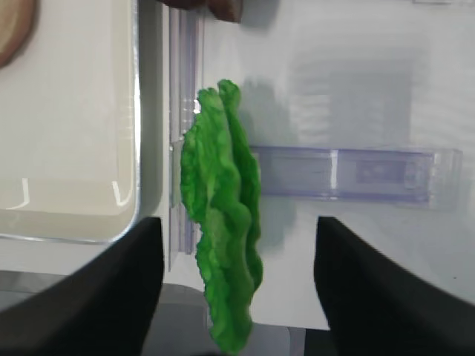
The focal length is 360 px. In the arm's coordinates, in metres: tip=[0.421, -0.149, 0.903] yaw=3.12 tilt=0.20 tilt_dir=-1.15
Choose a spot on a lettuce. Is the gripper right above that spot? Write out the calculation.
Lettuce: pixel (223, 245)
Where the gripper would land: (244, 209)
Offset right in the image ≈ -0.009 m
Offset up in the image ≈ -0.013 m
Image right, in the arm's axes = (cos(yaw), sin(yaw)) = (cos(3.12), sin(3.12)) = (-1.000, 0.022)
Image up, in the arm's axes = (-sin(yaw), cos(yaw)) = (-0.022, -1.000)
Move = offset right × image right + offset up × image up = -0.009 × (-1.000, 0.022) + (-0.013) × (-0.022, -1.000) = (0.009, 0.013) m
Target = tip + move = (0.421, -0.149) + (0.009, 0.013) = (0.430, -0.136) m
Length of the move = √(0.009² + 0.013²) = 0.016 m
Lined up (within 0.02 m)? 0.016 < 0.02, so yes
